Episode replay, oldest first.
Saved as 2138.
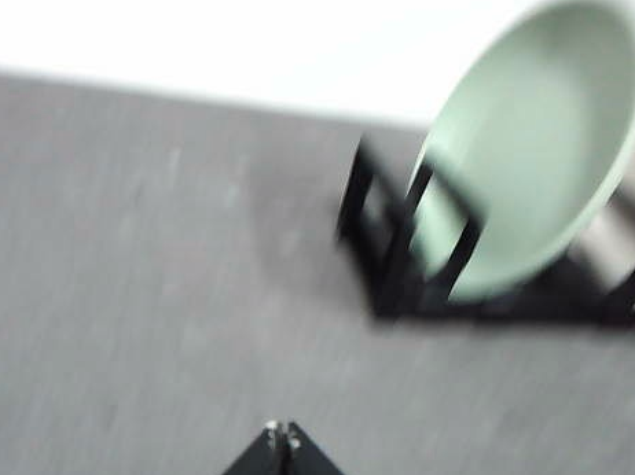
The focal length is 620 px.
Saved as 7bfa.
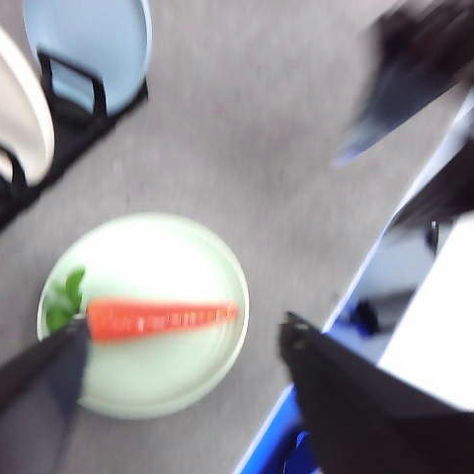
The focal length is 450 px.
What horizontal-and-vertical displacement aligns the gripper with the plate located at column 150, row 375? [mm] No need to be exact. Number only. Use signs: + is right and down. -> -33, 191
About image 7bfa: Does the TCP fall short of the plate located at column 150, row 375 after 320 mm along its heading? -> Nope.
